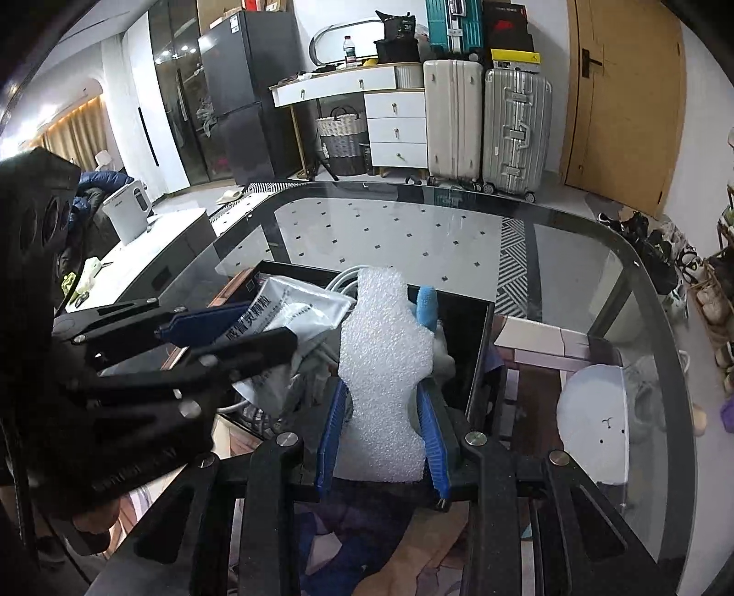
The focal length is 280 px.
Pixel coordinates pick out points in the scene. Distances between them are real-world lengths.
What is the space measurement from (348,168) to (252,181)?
2.684ft

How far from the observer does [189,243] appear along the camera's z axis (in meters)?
0.73

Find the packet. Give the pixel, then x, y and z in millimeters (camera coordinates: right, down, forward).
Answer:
[294, 312], at (-46, -3, 147)

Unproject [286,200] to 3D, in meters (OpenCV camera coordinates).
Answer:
(-0.193, -0.243, 0.525)

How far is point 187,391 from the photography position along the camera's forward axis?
7.8 cm

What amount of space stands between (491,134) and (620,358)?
139.0cm

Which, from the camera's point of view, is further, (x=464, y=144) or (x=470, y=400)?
(x=464, y=144)

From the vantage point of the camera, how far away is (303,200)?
525mm

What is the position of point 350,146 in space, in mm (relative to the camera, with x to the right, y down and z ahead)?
(-187, -1082, 1537)

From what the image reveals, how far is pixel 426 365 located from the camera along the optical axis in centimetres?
11.1

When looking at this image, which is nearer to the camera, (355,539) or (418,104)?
(355,539)

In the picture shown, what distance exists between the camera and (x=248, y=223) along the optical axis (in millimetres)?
461

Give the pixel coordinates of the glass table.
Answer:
(413, 229)

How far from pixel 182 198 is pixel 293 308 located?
10.173ft

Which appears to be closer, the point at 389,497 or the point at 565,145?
the point at 389,497

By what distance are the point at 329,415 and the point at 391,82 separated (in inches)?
63.94

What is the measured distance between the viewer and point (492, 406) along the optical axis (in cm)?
13.0

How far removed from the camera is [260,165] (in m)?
1.72

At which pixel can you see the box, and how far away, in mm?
(480, 353), 136 mm

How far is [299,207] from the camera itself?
0.51 m
